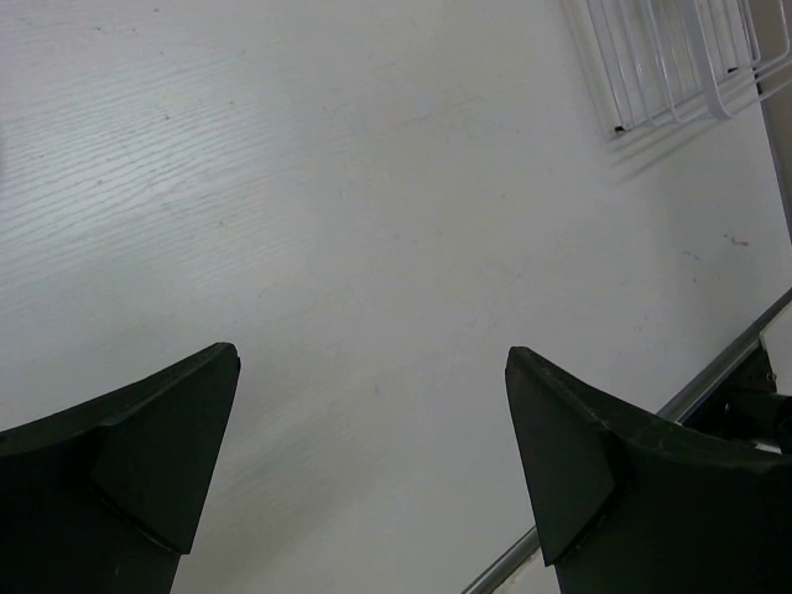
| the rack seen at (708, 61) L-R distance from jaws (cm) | 26.1 to the right |
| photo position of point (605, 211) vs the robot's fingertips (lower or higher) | higher |
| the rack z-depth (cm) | 38.6 |
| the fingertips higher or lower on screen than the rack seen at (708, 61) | lower |
